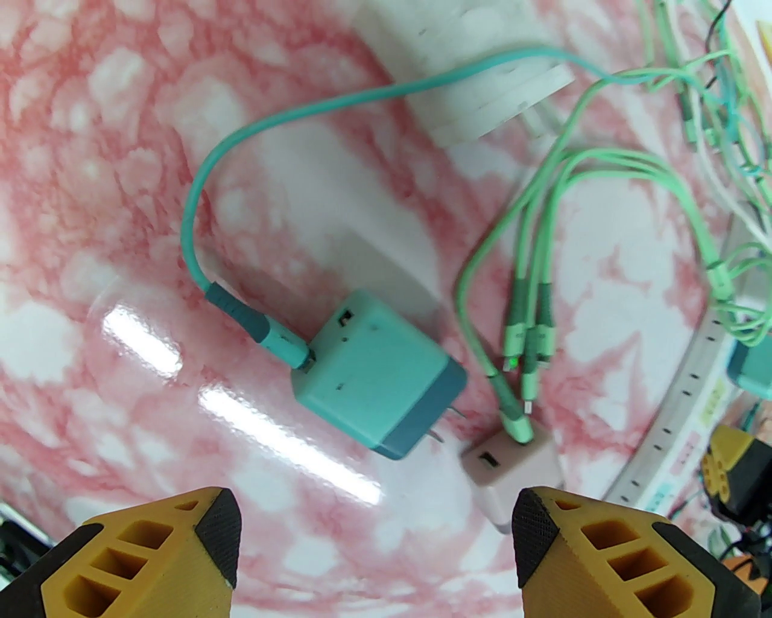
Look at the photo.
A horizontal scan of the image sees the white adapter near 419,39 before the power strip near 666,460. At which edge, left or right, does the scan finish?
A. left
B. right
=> B
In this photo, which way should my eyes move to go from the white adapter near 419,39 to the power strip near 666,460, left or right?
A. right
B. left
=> A
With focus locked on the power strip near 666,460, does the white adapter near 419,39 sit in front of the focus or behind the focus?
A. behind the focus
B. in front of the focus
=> B
